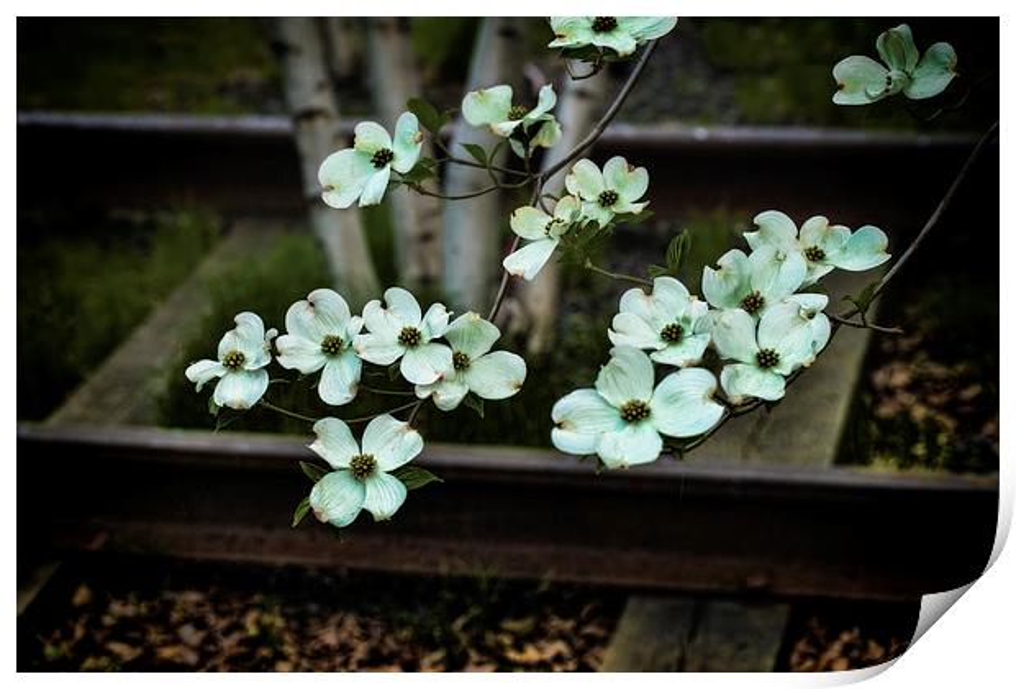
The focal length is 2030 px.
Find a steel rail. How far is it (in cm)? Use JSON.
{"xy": [517, 517], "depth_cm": 251.5}
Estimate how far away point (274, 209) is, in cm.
329.0
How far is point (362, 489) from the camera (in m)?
1.804
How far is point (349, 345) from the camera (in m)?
1.824
